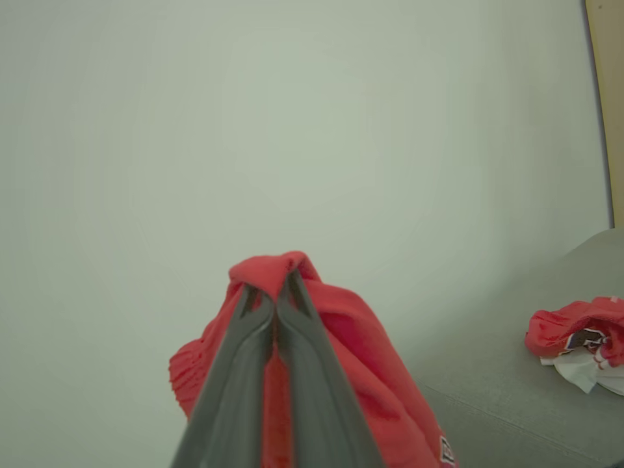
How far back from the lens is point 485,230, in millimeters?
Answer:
roughly 1144 millimeters
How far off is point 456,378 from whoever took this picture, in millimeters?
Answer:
roughly 572 millimeters
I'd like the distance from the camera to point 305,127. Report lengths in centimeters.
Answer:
roughly 76.7 centimeters
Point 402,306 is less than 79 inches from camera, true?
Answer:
yes
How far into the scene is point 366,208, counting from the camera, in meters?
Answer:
roughly 0.874 meters
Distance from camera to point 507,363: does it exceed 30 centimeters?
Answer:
yes
